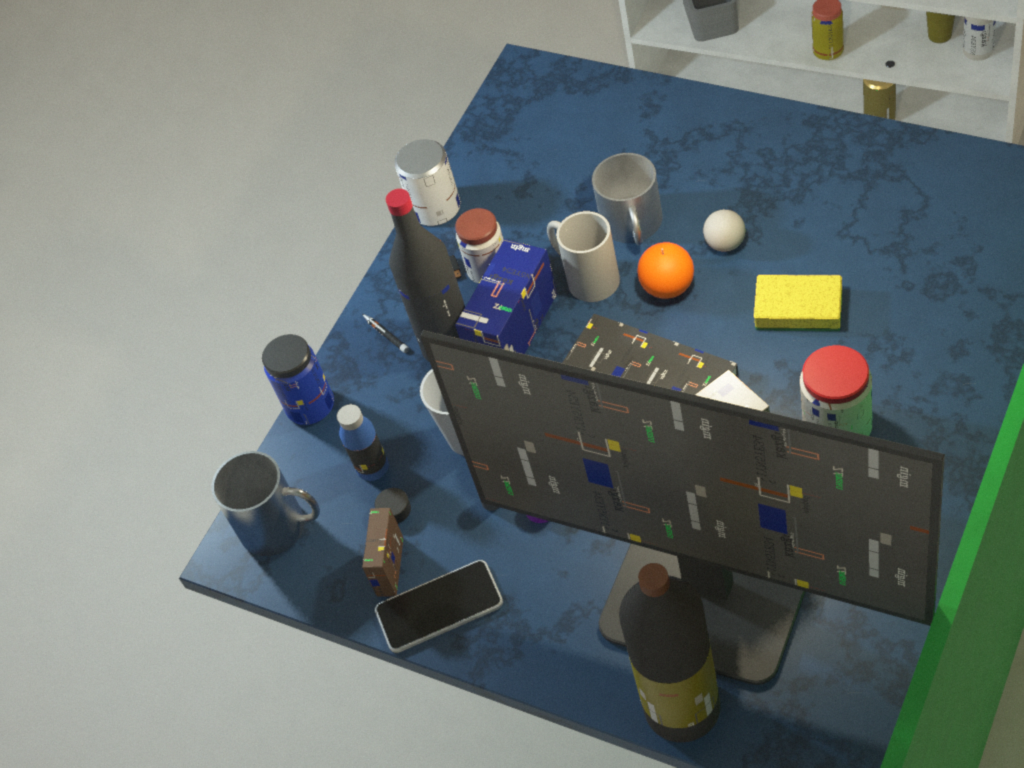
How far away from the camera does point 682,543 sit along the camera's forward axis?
1.869 metres

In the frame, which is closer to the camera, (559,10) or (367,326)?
(367,326)

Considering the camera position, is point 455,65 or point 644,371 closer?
point 644,371

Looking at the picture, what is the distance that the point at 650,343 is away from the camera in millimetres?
2186

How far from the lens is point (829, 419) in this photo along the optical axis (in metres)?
2.004

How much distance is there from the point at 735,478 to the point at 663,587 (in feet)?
0.461

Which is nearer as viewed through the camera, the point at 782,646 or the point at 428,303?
the point at 782,646

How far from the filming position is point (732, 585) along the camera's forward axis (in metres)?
1.974

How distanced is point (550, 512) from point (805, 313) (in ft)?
1.542

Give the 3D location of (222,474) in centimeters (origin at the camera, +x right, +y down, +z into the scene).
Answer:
(-36.3, 11.4, 208.8)

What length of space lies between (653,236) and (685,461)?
66.8 centimetres

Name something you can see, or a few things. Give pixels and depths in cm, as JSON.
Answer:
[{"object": "bottle", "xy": [422, 272], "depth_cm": 209.8}]

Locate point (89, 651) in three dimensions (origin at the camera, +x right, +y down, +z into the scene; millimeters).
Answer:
(-785, 497, 3093)

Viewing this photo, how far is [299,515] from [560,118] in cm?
75.5

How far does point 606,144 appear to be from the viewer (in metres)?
2.436

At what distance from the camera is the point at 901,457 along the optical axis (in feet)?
5.088

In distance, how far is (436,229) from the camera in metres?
2.399

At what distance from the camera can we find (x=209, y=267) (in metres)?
3.601
